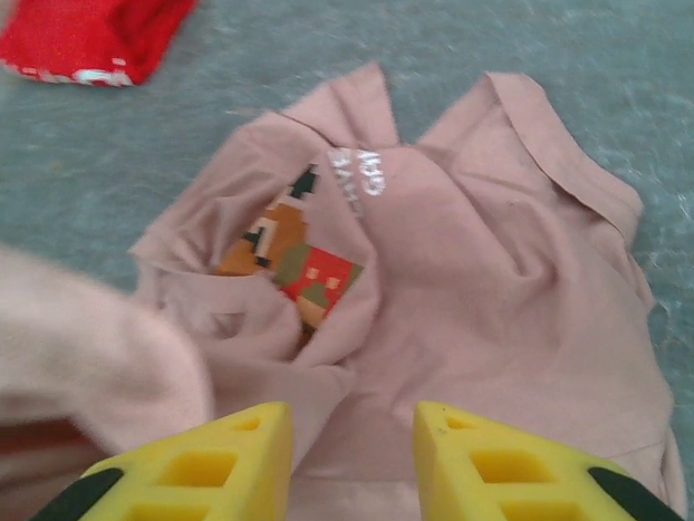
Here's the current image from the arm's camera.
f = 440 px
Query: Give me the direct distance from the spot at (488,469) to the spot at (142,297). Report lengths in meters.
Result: 0.362
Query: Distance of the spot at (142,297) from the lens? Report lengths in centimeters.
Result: 37.4
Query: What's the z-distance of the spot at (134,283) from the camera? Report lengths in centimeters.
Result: 38.7
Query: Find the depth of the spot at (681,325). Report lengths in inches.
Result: 9.9
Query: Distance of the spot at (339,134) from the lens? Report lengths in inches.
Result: 14.1
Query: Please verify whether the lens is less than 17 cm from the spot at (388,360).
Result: no
